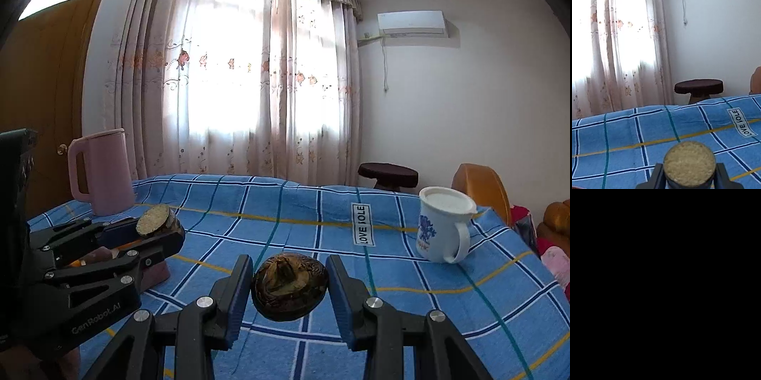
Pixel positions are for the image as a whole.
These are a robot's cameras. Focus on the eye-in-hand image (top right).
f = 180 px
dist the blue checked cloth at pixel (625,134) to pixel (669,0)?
About 259.0 centimeters.
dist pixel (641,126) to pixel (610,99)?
About 111.6 centimeters.
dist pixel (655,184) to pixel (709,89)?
About 202.0 centimeters.
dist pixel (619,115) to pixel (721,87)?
About 181.5 centimeters.
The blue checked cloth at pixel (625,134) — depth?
About 37.9 centimeters.
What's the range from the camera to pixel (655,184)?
About 8.8 centimeters.
